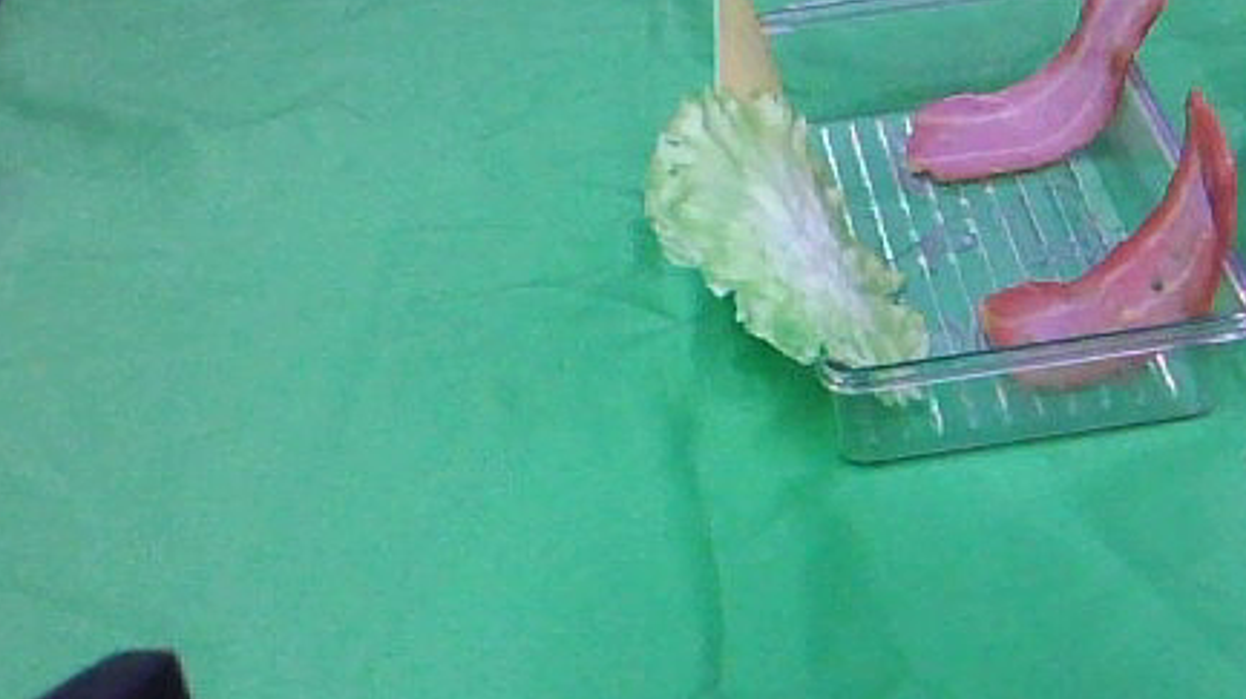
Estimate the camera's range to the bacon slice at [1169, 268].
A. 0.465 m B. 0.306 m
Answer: A. 0.465 m
